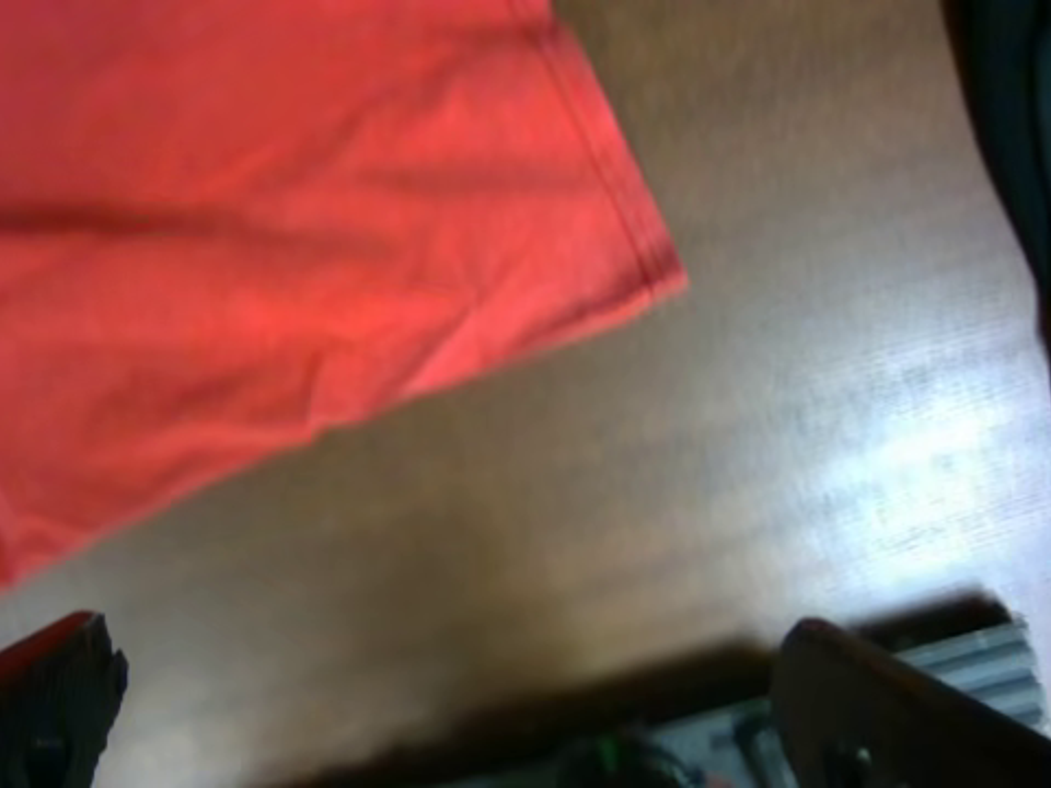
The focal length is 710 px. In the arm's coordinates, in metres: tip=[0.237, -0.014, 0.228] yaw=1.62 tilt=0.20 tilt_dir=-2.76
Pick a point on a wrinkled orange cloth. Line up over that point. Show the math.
Wrinkled orange cloth: at (156, 228)
Spot straight below the gripper: (482, 345)
Gap right in the image ≈ -0.147 m
Gap up in the image ≈ 0.051 m
Image right, in the arm's axes = (cos(yaw), sin(yaw)) = (cos(1.62), sin(1.62)) = (-0.049, 0.999)
Image up, in the arm's axes = (-sin(yaw), cos(yaw)) = (-0.999, -0.049)
Move = gap right × image right + gap up × image up = -0.147 × (-0.049, 0.999) + 0.051 × (-0.999, -0.049) = (-0.044, -0.149) m
Target = tip + move = (0.237, -0.014) + (-0.044, -0.149) = (0.193, -0.163) m
Length of the move = √((-0.044)² + (-0.149)²) = 0.155 m
Lined up already (within 0.02 m)? 0.155 ≥ 0.02, so no
